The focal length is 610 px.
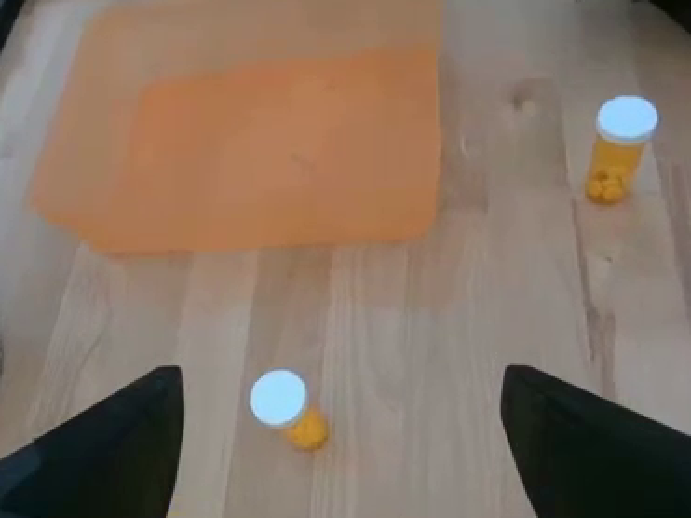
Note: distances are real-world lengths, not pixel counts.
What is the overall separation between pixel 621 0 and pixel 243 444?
1.264 ft

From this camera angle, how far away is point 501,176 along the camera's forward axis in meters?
0.382

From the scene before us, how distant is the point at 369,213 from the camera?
347 millimetres

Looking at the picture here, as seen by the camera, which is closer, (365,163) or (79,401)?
(79,401)

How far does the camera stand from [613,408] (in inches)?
3.48

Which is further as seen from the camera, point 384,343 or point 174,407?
point 384,343

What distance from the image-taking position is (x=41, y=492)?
0.059 metres

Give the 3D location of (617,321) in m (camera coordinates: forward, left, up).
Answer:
(0.322, -0.139, -0.033)

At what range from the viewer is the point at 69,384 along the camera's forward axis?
1.197ft

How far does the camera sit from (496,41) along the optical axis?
0.439 m

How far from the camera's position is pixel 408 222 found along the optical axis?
355 millimetres

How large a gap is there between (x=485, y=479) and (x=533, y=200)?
16.5cm

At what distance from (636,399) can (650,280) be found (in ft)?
0.219

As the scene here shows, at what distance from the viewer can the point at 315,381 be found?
0.336 meters

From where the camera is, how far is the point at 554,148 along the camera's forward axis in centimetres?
38.5

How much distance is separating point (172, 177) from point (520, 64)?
255 mm

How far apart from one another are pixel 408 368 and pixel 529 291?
0.258 ft

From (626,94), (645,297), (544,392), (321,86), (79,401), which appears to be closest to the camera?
(544,392)

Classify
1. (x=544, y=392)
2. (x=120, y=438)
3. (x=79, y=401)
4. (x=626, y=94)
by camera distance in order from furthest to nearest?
1. (x=626, y=94)
2. (x=79, y=401)
3. (x=544, y=392)
4. (x=120, y=438)

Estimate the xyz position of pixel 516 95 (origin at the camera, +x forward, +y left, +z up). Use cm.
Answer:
(41.1, -11.1, 10.6)

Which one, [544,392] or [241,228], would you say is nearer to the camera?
[544,392]

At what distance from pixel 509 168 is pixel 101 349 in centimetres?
28.1

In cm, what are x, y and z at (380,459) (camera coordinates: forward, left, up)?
(30.8, -1.8, -10.3)
